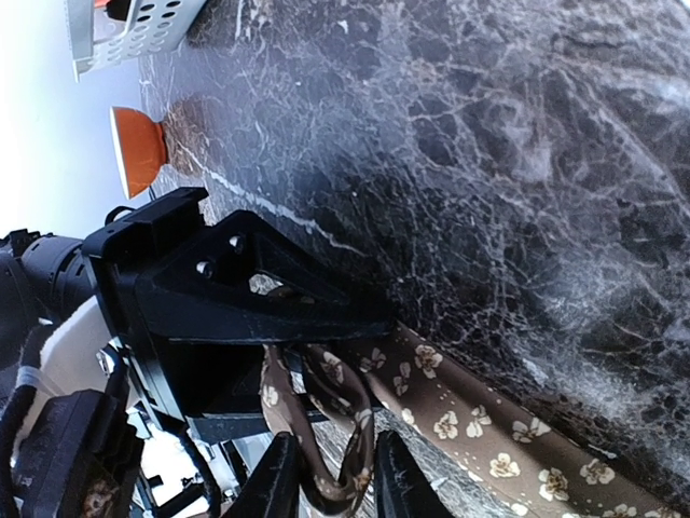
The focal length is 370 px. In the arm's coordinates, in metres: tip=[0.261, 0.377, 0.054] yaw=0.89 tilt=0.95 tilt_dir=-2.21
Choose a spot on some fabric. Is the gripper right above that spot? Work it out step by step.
Fabric: at (544, 477)
Where the gripper would land: (336, 447)
Gap right in the picture ≈ 0.048 m
Gap up in the picture ≈ 0.006 m (measured parallel to the ground, though from here the point appears below the landing spot)
Picture right, in the arm's axes = (cos(yaw), sin(yaw)) = (cos(0.89), sin(0.89)) = (0.629, 0.777)
Picture up, in the arm's axes = (-sin(yaw), cos(yaw)) = (-0.777, 0.629)
Move = gap right × picture right + gap up × picture up = 0.048 × (0.629, 0.777) + 0.006 × (-0.777, 0.629) = (0.026, 0.041) m
New position = tip + move = (0.261, 0.377) + (0.026, 0.041) = (0.287, 0.418) m
Length of the move = √(0.026² + 0.041²) = 0.049 m
Lined up (within 0.02 m)? 0.049 ≥ 0.02, so no
